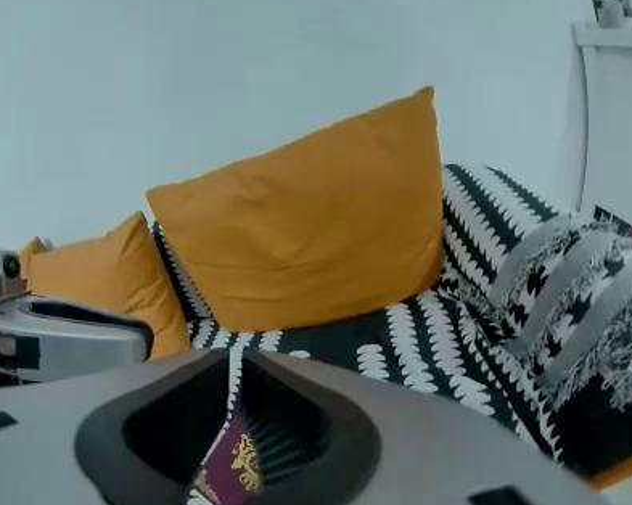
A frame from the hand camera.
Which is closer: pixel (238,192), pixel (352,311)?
Pixel (238,192).
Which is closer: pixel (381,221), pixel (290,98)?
Pixel (381,221).
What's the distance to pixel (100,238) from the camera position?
Approx. 414 mm.
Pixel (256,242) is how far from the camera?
Approx. 397 mm.
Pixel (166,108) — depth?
Approx. 433 mm.
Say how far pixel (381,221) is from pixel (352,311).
Approx. 189 mm.
